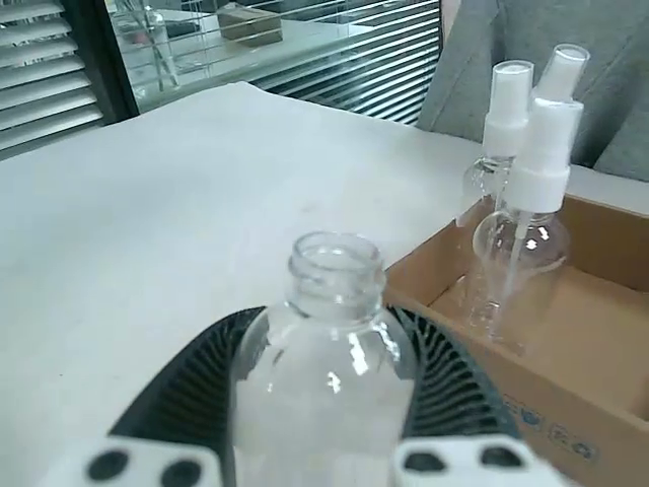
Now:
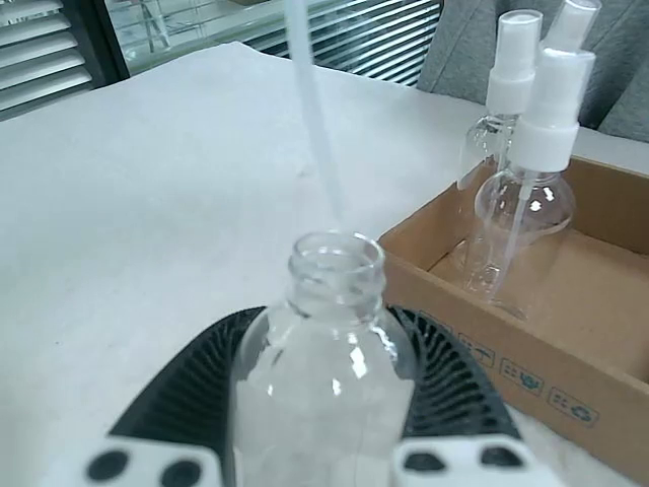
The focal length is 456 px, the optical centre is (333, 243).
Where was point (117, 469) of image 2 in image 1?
on the gripper
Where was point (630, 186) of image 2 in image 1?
[624, 224]
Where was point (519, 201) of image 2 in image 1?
[515, 240]
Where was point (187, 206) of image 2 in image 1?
[192, 240]
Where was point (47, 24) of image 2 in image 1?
[61, 65]
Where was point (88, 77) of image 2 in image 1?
[99, 114]
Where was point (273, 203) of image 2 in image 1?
[277, 238]
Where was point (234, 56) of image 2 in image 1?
[240, 95]
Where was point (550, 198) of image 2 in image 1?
[545, 237]
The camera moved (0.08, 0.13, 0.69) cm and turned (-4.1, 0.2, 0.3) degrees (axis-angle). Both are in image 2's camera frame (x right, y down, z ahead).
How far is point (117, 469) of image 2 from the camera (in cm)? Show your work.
In image 1: it moves with the camera, so can't triangulate
Depth by eye ~ 6.6 cm
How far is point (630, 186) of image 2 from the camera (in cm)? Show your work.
In image 1: (624, 224)
Lens distortion: small
Without the rotation = (624, 224) rotated by (4.1, -0.2, -0.3) degrees = (623, 190)
Shift in x = 623 - 630 = -7 px, too small to triangulate
Depth by eye ~ 27.5 cm
